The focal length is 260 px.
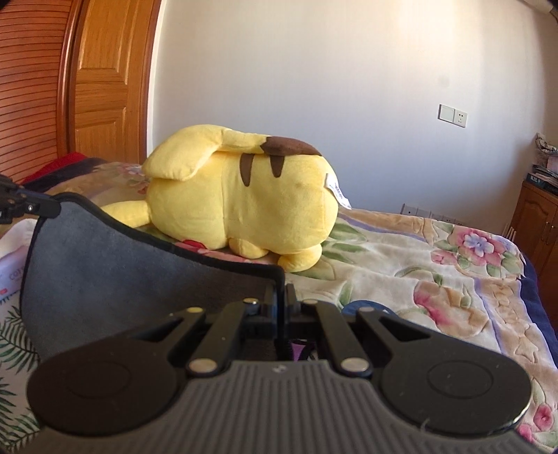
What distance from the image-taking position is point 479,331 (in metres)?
0.317

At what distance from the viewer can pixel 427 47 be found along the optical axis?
37.16 inches

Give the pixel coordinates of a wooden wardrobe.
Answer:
(70, 86)

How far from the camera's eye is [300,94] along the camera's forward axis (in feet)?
4.186

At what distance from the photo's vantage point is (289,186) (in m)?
0.411

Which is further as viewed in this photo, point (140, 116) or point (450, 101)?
point (140, 116)

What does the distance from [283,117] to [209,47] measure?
690 mm

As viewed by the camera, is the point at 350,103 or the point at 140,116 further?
the point at 140,116

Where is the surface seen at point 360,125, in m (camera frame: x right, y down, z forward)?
(0.428, -0.544, 1.250)

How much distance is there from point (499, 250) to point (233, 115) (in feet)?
4.844

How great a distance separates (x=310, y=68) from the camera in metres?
1.197

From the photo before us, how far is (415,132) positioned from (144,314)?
55.51 inches

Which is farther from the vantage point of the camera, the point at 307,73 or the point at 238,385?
the point at 307,73

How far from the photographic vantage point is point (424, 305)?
0.380 m

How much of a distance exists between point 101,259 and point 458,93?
155.4 cm

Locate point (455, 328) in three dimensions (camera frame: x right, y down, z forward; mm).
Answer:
(289, 163, 330)

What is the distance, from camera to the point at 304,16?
1069 mm

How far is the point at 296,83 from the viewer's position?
1257 millimetres
